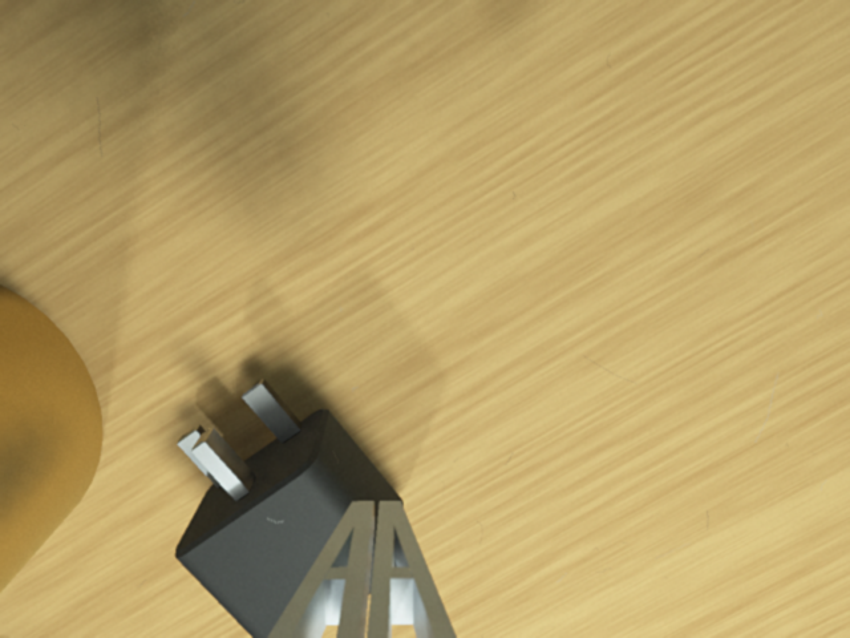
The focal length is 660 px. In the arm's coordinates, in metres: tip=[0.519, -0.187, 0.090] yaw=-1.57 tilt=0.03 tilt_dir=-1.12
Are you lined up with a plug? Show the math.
Plug: pixel (272, 508)
Going straight down, the gripper lands at: (384, 370)
Gap right in the picture ≈ -0.025 m
Gap up in the picture ≈ -0.021 m
Picture right, in the arm's axes = (cos(yaw), sin(yaw)) = (cos(-1.57), sin(-1.57)) = (0.001, -1.000)
Picture up, in the arm's axes = (-sin(yaw), cos(yaw)) = (1.000, 0.001)
Move = gap right · picture right + gap up · picture up = -0.025 · (0.001, -1.000) + (-0.021) · (1.000, 0.001) = (-0.021, 0.025) m
New position = tip + move = (0.519, -0.187) + (-0.021, 0.025) = (0.498, -0.162) m
Length of the move = √((-0.021)² + 0.025²) = 0.033 m
Lined up (within 0.02 m)? 0.033 ≥ 0.02, so no
